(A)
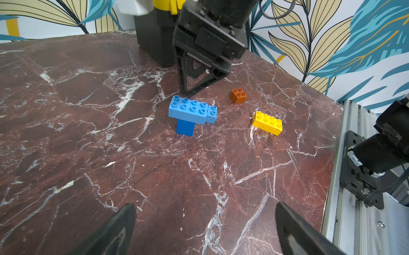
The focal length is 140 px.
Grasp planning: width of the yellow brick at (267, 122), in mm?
I'd say 36mm.

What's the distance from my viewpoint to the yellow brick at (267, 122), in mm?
I'd say 328mm.

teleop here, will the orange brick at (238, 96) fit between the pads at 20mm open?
no

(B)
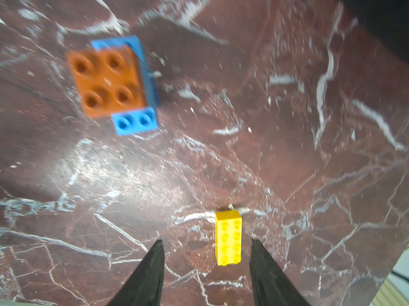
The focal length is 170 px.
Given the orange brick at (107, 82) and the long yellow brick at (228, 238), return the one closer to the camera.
The orange brick is closer to the camera.

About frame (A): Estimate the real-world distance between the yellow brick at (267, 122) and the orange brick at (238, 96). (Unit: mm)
Best guess: 96mm.

